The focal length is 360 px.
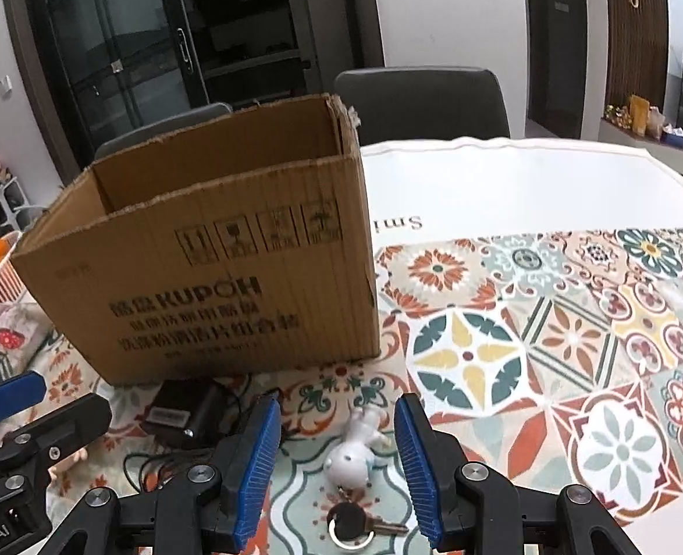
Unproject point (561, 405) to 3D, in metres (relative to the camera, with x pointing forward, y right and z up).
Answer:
(0.195, 0.148, -0.082)

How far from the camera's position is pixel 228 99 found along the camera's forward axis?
2894 mm

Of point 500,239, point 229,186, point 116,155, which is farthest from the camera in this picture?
point 500,239

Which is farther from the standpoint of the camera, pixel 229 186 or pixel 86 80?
pixel 86 80

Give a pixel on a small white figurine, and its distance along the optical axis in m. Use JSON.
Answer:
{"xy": [353, 451], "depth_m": 0.174}

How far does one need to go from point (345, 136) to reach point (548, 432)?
216mm

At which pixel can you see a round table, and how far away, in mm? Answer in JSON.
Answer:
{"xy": [535, 192], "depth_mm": 409}

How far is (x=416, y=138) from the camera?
705mm

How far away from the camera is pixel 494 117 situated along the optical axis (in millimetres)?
669

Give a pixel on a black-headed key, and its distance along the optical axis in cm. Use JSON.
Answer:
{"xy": [360, 523], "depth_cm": 15.7}

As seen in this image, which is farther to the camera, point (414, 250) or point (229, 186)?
point (414, 250)

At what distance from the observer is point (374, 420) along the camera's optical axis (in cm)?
19.1

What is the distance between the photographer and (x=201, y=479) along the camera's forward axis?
6.9 centimetres

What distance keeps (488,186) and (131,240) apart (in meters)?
0.410

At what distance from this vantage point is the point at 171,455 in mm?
198

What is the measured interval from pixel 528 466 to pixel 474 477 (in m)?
0.143

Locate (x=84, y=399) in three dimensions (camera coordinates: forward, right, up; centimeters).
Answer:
(11.1, -10.4, -4.7)

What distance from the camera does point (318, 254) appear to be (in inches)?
7.16

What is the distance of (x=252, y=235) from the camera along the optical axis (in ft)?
0.558

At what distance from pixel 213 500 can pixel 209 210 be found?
0.418 ft
